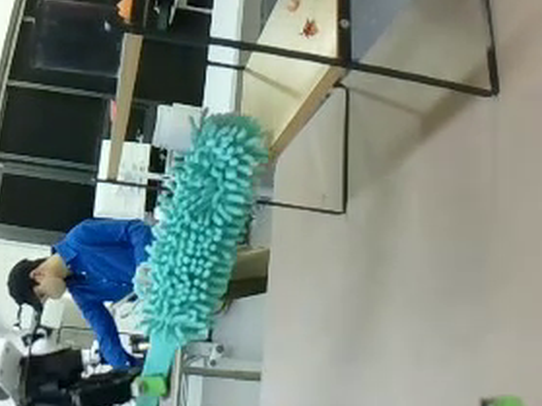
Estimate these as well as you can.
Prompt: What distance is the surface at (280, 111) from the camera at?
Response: Estimated at 70 centimeters.

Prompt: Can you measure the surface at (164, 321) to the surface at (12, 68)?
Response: About 432 centimeters.

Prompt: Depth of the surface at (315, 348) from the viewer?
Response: Somewhere near 100 centimeters.

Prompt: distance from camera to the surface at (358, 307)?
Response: 85 centimeters.

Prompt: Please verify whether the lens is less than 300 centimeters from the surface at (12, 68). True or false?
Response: False.

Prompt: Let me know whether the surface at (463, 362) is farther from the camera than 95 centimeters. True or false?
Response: False.

